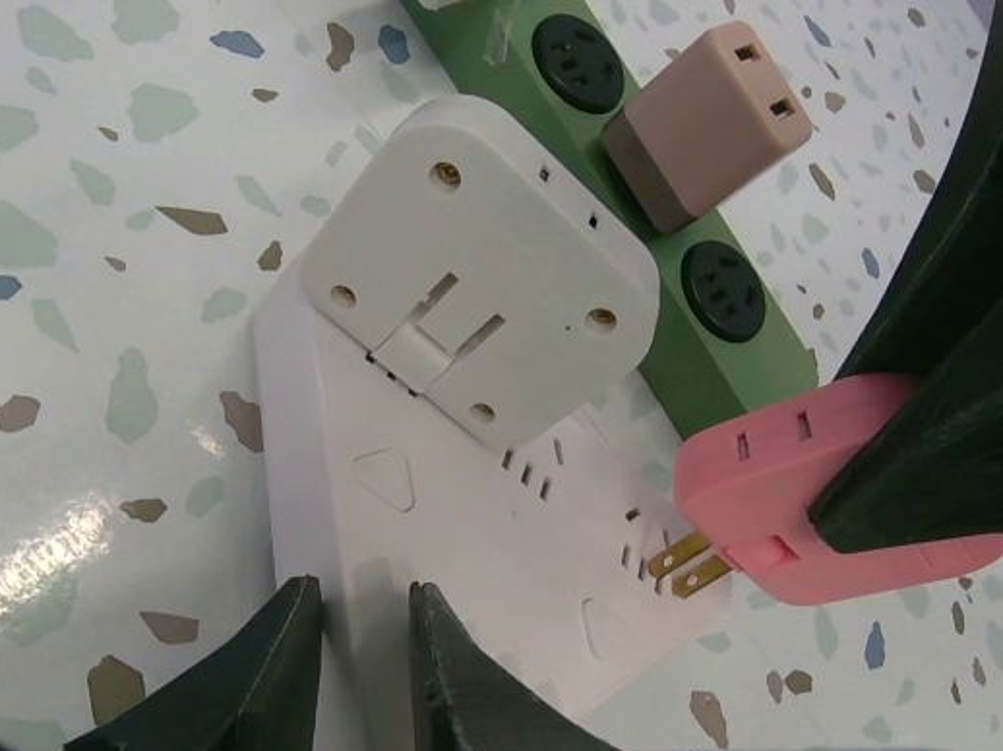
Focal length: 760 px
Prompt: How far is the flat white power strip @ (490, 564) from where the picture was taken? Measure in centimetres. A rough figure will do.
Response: 17

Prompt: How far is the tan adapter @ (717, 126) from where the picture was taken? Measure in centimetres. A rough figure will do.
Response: 21

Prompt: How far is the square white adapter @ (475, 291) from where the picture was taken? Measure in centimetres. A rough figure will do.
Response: 15

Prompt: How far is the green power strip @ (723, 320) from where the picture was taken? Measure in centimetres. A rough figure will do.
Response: 24

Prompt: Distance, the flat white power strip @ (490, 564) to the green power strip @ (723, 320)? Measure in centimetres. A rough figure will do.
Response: 13

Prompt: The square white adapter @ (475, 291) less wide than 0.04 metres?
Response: No.

